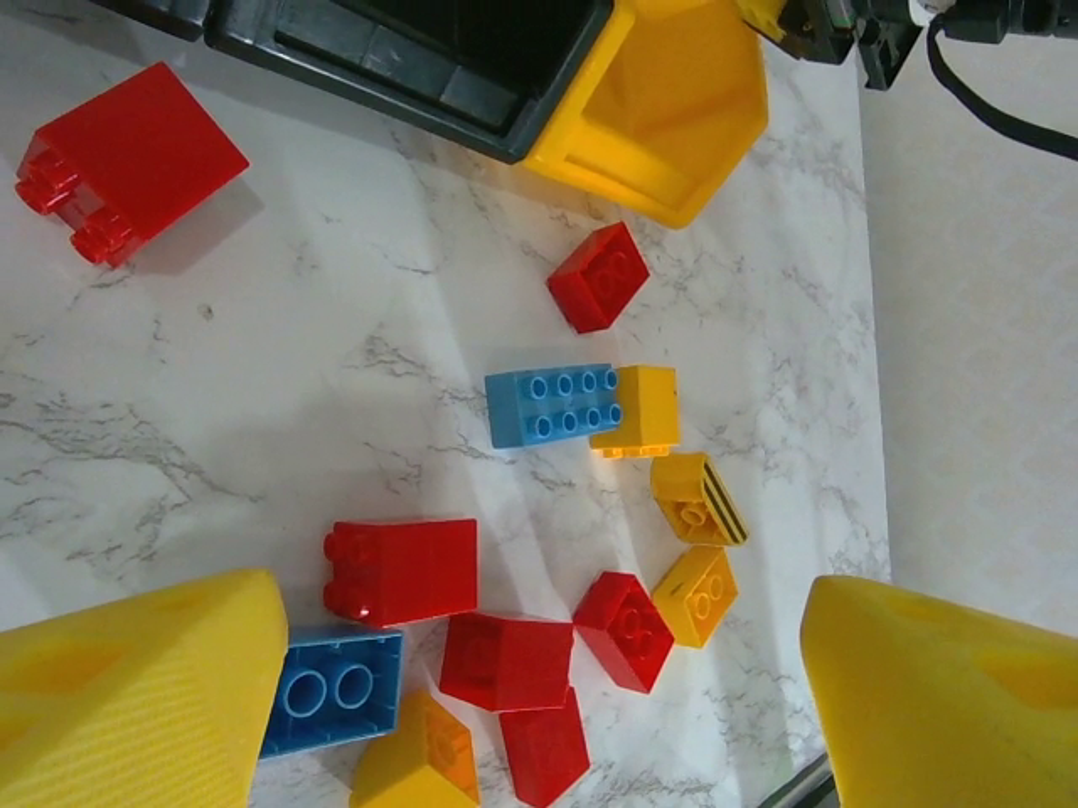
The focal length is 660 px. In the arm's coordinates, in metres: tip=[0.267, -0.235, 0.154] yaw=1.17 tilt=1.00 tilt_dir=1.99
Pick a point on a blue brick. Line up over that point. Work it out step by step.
Blue brick: pixel (551, 404)
Going straight down, the gripper lands at: (190, 547)
Offset right in the picture ≈ 0.132 m
Offset up in the picture ≈ 0.056 m
Picture right, in the arm's axes = (cos(yaw), sin(yaw)) = (cos(1.17), sin(1.17)) = (0.390, 0.921)
Picture up, in the arm's axes = (-sin(yaw), cos(yaw)) = (-0.921, 0.390)
Move = offset right × picture right + offset up × picture up = 0.132 × (0.390, 0.921) + 0.056 × (-0.921, 0.390) = (0.000, 0.143) m
New position = tip + move = (0.267, -0.235) + (0.000, 0.143) = (0.267, -0.092) m
Distance to move = √(0.000² + 0.143²) = 0.143 m
Lined up before moving (within 0.02 m)? 0.143 ≥ 0.02, so no
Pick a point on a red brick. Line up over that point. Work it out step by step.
Red brick: pixel (127, 160)
Going straight down, the gripper lands at: (190, 547)
Offset right in the picture ≈ -0.034 m
Offset up in the picture ≈ 0.096 m
Picture right, in the arm's axes = (cos(yaw), sin(yaw)) = (cos(1.17), sin(1.17)) = (0.390, 0.921)
Picture up, in the arm's axes = (-sin(yaw), cos(yaw)) = (-0.921, 0.390)
Move = offset right × picture right + offset up × picture up = -0.034 × (0.390, 0.921) + 0.096 × (-0.921, 0.390) = (-0.102, 0.006) m
New position = tip + move = (0.267, -0.235) + (-0.102, 0.006) = (0.165, -0.229) m
Distance to move = √((-0.102)² + 0.006²) = 0.102 m
Lined up before moving (within 0.02 m)? 0.102 ≥ 0.02, so no
